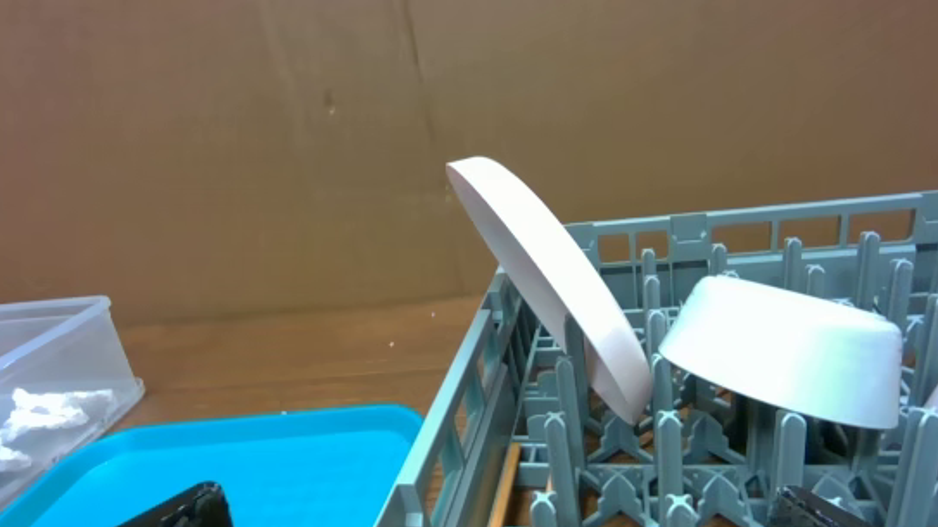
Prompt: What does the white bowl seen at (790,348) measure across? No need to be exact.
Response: approximately 5 cm

